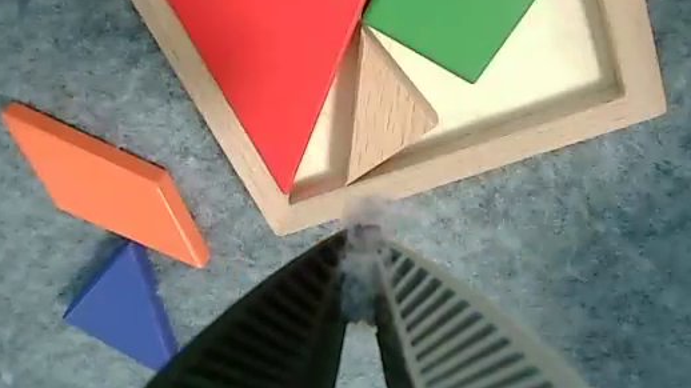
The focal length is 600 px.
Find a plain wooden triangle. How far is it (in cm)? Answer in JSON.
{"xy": [395, 115], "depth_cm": 17.1}
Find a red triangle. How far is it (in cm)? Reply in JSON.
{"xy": [270, 20], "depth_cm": 15.7}
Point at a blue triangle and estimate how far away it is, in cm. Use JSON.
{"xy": [119, 308], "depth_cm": 21.5}
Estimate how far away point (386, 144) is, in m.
0.177
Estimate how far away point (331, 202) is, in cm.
18.9
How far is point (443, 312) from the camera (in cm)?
10.0
